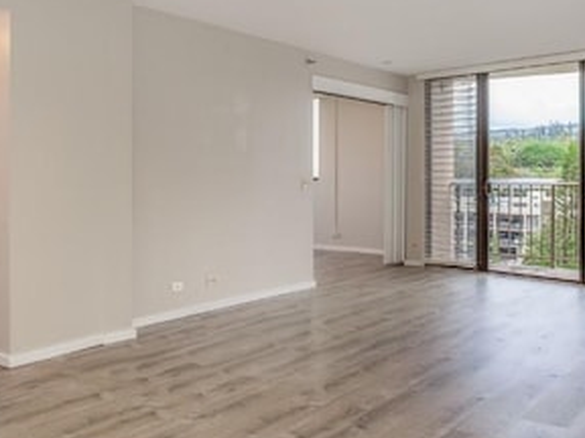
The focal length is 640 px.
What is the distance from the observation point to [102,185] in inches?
168

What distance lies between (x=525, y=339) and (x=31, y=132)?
3.49 meters

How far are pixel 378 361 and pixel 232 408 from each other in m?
1.10

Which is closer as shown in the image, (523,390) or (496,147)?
(523,390)

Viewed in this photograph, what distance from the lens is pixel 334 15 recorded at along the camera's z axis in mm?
4884

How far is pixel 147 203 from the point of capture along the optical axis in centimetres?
484

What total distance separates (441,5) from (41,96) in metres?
2.83

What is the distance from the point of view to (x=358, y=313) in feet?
17.3

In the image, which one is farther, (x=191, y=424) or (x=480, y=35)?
(x=480, y=35)

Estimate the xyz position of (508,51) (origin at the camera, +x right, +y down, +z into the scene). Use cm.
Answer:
(215, -167, 616)

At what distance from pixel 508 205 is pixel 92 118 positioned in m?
4.90

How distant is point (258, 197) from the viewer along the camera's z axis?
19.1ft

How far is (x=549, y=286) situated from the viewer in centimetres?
630

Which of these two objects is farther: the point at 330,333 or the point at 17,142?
the point at 330,333

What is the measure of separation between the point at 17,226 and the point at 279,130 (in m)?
2.76

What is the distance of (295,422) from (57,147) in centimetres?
228

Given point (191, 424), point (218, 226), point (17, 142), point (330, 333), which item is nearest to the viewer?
point (191, 424)

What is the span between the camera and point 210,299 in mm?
5392

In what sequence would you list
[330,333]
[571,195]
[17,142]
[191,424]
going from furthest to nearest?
[571,195], [330,333], [17,142], [191,424]

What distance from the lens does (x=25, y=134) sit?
3.85 m

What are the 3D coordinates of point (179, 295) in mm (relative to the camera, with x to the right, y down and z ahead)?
(-891, 594, 5132)

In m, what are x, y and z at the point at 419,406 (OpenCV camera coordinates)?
(0.62, 0.91, 3.15)

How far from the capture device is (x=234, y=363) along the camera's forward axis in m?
3.90
